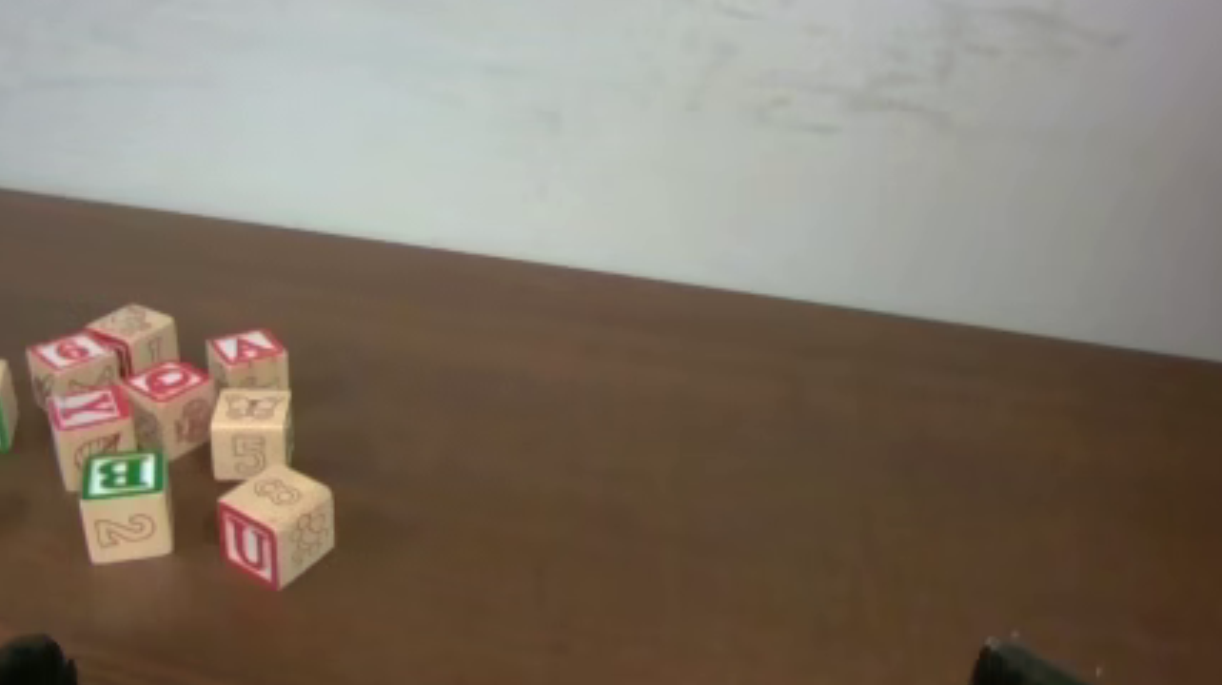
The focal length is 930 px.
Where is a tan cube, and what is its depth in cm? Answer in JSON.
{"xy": [278, 538], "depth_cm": 33.8}
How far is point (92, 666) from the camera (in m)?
0.313
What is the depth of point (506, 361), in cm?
52.7
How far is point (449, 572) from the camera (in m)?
0.370
